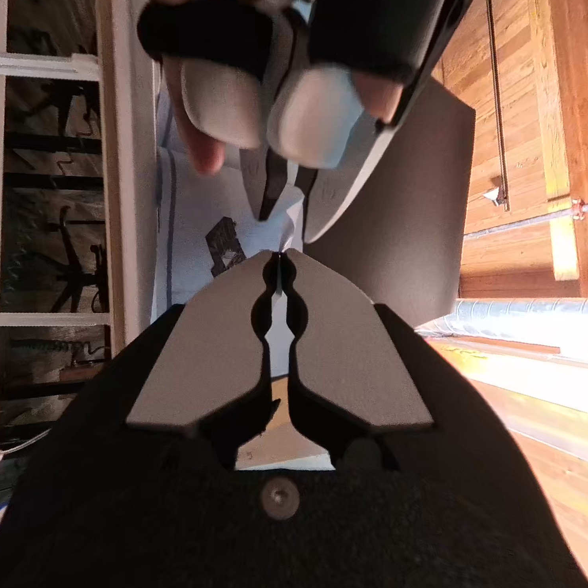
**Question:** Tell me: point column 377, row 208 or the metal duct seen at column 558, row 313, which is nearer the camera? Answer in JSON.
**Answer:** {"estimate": "point column 377, row 208"}

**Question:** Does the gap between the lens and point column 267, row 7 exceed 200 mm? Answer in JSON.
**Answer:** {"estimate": false}

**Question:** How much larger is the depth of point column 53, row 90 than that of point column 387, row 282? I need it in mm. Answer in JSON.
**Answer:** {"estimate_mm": 1355}

